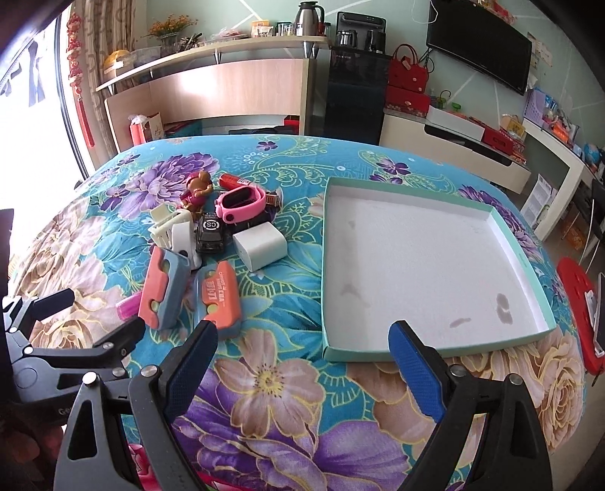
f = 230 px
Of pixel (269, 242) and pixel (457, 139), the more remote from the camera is pixel (457, 139).
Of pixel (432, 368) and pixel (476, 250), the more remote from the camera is pixel (476, 250).
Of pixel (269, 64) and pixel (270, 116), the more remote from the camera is pixel (270, 116).
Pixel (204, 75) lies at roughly 42.1 inches from the camera.
